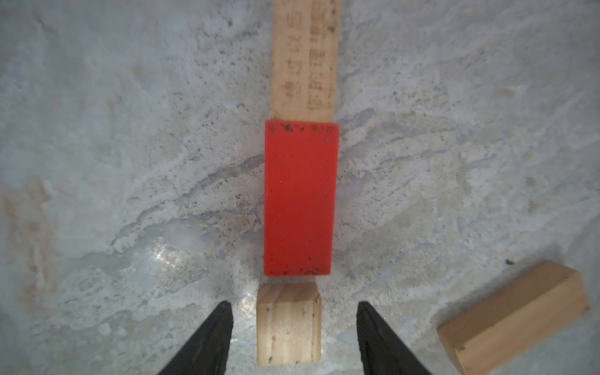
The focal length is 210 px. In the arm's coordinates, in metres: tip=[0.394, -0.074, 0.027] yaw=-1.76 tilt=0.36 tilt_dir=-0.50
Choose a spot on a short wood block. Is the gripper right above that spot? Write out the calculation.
Short wood block: at (289, 327)
Going straight down, the gripper lands at: (296, 309)
Error right in the image ≈ -0.004 m
Error up in the image ≈ -0.006 m
Image right, in the arm's axes = (cos(yaw), sin(yaw)) = (cos(-1.76), sin(-1.76)) = (-0.188, -0.982)
Image up, in the arm's axes = (-sin(yaw), cos(yaw)) = (0.982, -0.188)
Move = error right × image right + error up × image up = -0.004 × (-0.188, -0.982) + (-0.006) × (0.982, -0.188) = (-0.005, 0.005) m
Target = tip + move = (0.394, -0.074) + (-0.005, 0.005) = (0.389, -0.069) m
Length of the move = √((-0.005)² + 0.005²) = 0.007 m
Lined up (within 0.02 m)? 0.007 < 0.02, so yes
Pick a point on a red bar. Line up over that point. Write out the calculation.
Red bar: at (299, 197)
Going straight down, the gripper lands at: (296, 309)
Error right in the image ≈ 0.001 m
Error up in the image ≈ 0.049 m
Image right, in the arm's axes = (cos(yaw), sin(yaw)) = (cos(-1.76), sin(-1.76)) = (-0.188, -0.982)
Image up, in the arm's axes = (-sin(yaw), cos(yaw)) = (0.982, -0.188)
Move = error right × image right + error up × image up = 0.001 × (-0.188, -0.982) + 0.049 × (0.982, -0.188) = (0.048, -0.010) m
Target = tip + move = (0.394, -0.074) + (0.048, -0.010) = (0.442, -0.084) m
Length of the move = √(0.048² + (-0.010)²) = 0.049 m
Lined up before the move (within 0.02 m)? 0.049 ≥ 0.02, so no
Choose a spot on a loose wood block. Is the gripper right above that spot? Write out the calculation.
Loose wood block: at (513, 317)
Going straight down, the gripper lands at: (296, 309)
Error right in the image ≈ 0.111 m
Error up in the image ≈ -0.012 m
Image right, in the arm's axes = (cos(yaw), sin(yaw)) = (cos(-1.76), sin(-1.76)) = (-0.188, -0.982)
Image up, in the arm's axes = (-sin(yaw), cos(yaw)) = (0.982, -0.188)
Move = error right × image right + error up × image up = 0.111 × (-0.188, -0.982) + (-0.012) × (0.982, -0.188) = (-0.033, -0.107) m
Target = tip + move = (0.394, -0.074) + (-0.033, -0.107) = (0.361, -0.181) m
Length of the move = √((-0.033)² + (-0.107)²) = 0.112 m
Lined up (within 0.02 m)? 0.112 ≥ 0.02, so no
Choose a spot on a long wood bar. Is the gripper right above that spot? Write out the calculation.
Long wood bar: at (305, 58)
Going straight down, the gripper lands at: (296, 309)
Error right in the image ≈ 0.003 m
Error up in the image ≈ 0.097 m
Image right, in the arm's axes = (cos(yaw), sin(yaw)) = (cos(-1.76), sin(-1.76)) = (-0.188, -0.982)
Image up, in the arm's axes = (-sin(yaw), cos(yaw)) = (0.982, -0.188)
Move = error right × image right + error up × image up = 0.003 × (-0.188, -0.982) + 0.097 × (0.982, -0.188) = (0.095, -0.021) m
Target = tip + move = (0.394, -0.074) + (0.095, -0.021) = (0.489, -0.095) m
Length of the move = √(0.095² + (-0.021)²) = 0.097 m
Lined up (within 0.02 m)? 0.097 ≥ 0.02, so no
